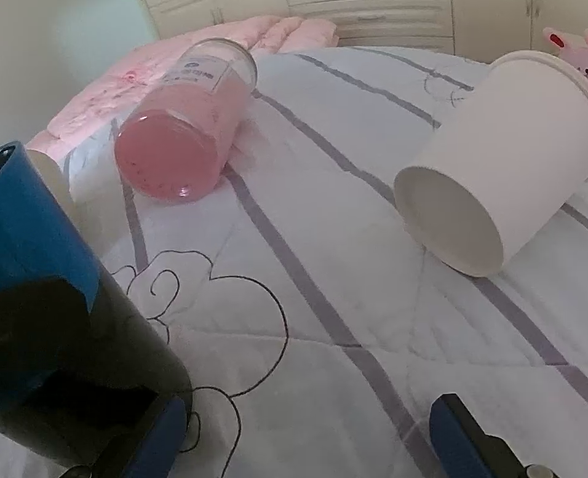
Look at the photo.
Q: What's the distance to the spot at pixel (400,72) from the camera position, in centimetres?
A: 29.0 cm
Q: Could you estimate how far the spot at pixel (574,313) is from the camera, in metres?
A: 0.115 m
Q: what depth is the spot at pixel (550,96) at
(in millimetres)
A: 119 mm
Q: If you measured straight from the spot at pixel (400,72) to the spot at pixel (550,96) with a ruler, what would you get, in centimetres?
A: 19.0 cm
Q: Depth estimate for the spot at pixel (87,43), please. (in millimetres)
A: 2433 mm
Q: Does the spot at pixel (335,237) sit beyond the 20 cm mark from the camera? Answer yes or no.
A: No
